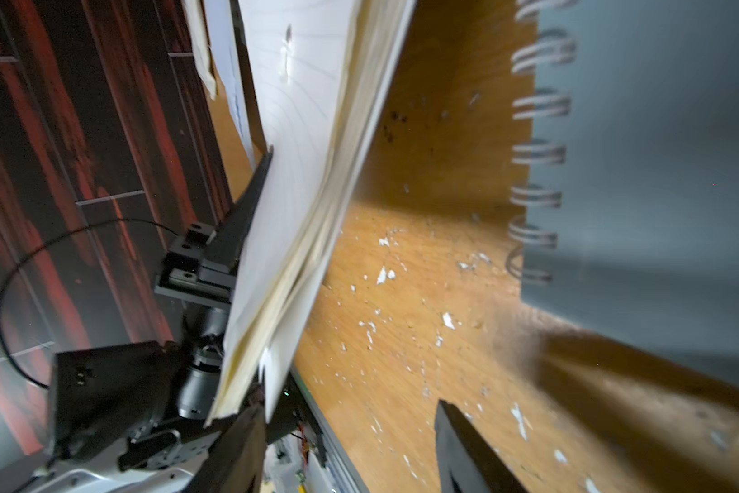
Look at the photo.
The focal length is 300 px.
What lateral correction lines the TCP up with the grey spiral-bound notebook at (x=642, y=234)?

Right by 5.6 cm.

